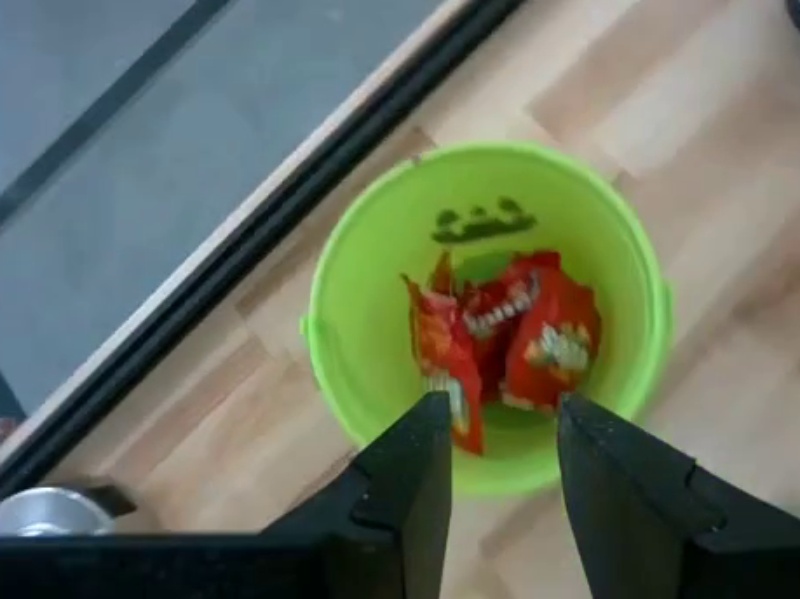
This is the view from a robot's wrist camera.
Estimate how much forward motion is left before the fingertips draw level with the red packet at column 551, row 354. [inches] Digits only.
6.0

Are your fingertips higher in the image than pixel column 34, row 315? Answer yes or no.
no

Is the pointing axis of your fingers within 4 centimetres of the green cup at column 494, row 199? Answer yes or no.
yes

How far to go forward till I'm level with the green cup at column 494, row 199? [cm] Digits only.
19.2

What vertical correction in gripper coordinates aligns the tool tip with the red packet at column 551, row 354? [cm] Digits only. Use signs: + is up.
-5.3

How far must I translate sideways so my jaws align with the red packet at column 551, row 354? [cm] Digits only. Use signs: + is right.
+3.6

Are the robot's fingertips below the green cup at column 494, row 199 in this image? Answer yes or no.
yes

